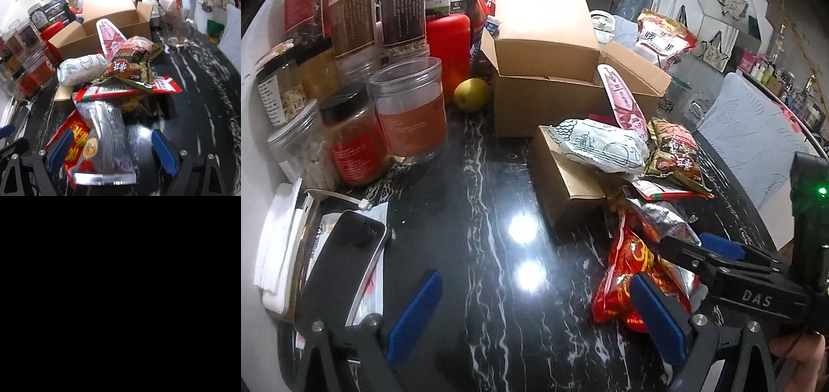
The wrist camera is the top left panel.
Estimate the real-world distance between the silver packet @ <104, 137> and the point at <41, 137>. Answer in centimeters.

~18.3cm

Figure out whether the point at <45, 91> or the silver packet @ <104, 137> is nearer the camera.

the silver packet @ <104, 137>

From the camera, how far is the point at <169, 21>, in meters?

~0.197m

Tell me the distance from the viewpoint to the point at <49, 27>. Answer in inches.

~10.2in

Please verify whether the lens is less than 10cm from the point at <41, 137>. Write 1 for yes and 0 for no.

0

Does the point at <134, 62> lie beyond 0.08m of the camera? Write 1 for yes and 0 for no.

1

